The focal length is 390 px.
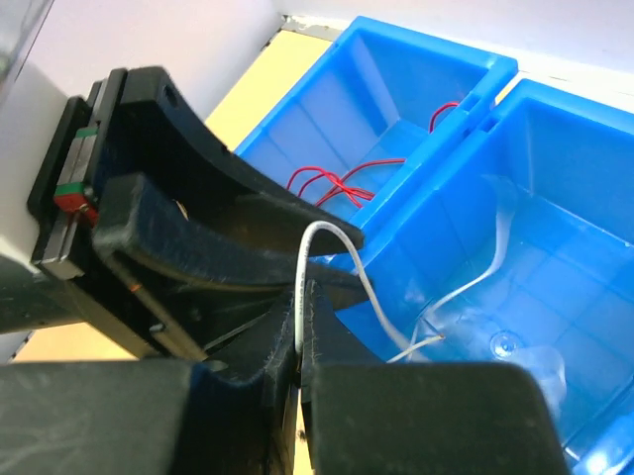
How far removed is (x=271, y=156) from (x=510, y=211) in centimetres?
19.8

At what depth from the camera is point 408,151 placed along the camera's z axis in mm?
375

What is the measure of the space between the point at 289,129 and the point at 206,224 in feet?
0.60

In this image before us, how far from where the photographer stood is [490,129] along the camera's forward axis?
236mm

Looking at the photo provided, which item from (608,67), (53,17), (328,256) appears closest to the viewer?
(328,256)

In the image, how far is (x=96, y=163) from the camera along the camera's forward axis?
0.11 metres

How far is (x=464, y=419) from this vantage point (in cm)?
3.1

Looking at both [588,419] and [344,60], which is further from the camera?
[344,60]

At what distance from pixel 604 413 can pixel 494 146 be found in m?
0.17

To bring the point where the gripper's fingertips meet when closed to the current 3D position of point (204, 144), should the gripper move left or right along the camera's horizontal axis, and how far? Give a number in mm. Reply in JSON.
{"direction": "left", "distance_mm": 38}

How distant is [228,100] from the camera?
0.59 m

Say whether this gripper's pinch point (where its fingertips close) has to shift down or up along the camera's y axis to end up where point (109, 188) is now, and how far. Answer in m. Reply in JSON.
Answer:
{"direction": "up", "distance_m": 0.033}

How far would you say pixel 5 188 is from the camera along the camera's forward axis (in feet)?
0.32

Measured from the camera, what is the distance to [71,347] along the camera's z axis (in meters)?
0.52

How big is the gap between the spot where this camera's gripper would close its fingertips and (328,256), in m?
0.07

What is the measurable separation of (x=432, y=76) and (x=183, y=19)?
0.42 metres

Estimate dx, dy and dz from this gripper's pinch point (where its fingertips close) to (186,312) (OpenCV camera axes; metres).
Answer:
(-0.043, 0.007, -0.007)

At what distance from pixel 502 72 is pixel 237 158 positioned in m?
0.17

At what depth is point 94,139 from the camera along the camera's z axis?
0.12m

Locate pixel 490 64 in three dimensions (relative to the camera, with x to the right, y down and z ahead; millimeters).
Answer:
(103, -105, 232)

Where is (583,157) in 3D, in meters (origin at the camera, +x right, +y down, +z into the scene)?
(0.157, -0.049, 0.229)

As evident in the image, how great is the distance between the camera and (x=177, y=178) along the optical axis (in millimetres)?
151

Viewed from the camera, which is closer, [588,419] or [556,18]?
[588,419]

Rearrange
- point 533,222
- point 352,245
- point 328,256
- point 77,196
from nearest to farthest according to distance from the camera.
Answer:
point 77,196
point 352,245
point 328,256
point 533,222

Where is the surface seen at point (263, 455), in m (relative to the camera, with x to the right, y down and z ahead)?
(-0.009, 0.033, 0.060)

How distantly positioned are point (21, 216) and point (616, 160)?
26.6 centimetres

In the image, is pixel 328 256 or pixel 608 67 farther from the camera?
pixel 608 67
